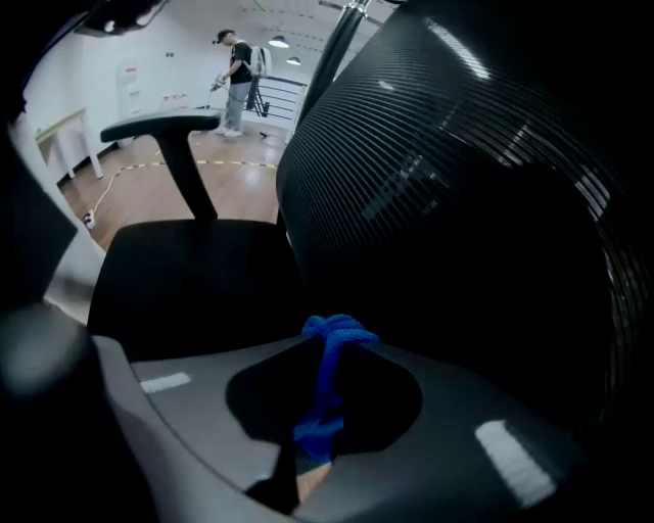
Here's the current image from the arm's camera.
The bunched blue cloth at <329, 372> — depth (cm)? 8.8 cm
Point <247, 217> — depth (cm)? 99.3 cm
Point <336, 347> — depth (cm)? 8.8 cm
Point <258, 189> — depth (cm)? 120.7 cm
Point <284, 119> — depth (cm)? 260.4 cm
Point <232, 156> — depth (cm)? 139.8 cm
